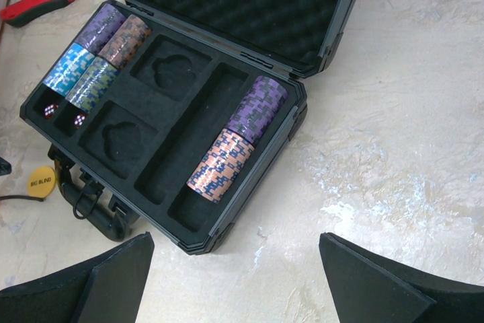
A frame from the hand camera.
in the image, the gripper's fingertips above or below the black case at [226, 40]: Below.
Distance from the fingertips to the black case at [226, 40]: 0.267 meters.
